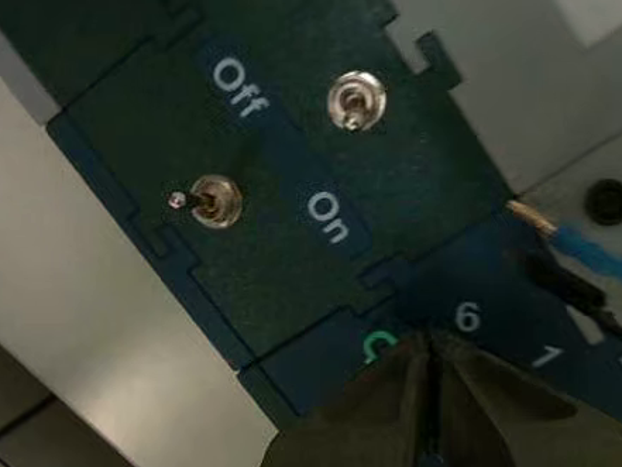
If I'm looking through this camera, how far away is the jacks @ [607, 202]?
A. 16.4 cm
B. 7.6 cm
A

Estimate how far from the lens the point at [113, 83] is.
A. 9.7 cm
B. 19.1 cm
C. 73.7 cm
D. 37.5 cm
B

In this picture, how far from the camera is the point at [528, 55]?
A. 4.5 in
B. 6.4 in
B

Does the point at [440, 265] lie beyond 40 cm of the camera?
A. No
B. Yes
A

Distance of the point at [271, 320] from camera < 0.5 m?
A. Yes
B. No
A

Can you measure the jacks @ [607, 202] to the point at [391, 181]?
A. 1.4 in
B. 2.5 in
B

